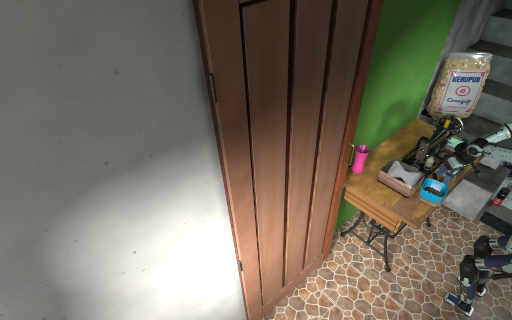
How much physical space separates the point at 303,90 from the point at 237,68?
321 millimetres

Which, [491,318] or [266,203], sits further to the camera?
[491,318]

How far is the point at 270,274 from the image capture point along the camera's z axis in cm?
166.4

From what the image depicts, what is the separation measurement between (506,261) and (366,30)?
1.392 m

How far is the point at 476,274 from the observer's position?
1760 mm

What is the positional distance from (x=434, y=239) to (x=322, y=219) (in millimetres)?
1159

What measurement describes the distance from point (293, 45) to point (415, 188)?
1.197 m

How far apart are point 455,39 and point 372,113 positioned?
126.1 centimetres

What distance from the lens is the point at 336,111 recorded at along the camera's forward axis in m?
1.249

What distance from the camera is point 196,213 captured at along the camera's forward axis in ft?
3.428

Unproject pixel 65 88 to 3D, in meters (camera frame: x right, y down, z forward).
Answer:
(-0.376, -0.141, 0.590)

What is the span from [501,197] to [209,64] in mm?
2783

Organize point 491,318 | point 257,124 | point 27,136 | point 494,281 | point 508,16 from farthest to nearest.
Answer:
point 508,16
point 494,281
point 491,318
point 257,124
point 27,136

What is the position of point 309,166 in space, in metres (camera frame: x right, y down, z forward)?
(0.239, 0.029, 1.334)

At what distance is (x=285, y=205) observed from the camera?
1395 millimetres

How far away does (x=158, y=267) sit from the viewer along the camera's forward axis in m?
1.055

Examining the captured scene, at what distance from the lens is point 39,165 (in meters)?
0.629

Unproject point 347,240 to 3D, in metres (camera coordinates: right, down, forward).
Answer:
(0.717, 0.631, 2.343)

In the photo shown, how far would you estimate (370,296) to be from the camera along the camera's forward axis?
201.5 centimetres

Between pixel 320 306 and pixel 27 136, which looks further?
pixel 320 306

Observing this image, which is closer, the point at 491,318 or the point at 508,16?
the point at 491,318

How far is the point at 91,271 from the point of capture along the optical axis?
865mm

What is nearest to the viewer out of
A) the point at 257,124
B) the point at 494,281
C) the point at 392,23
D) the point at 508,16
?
the point at 257,124
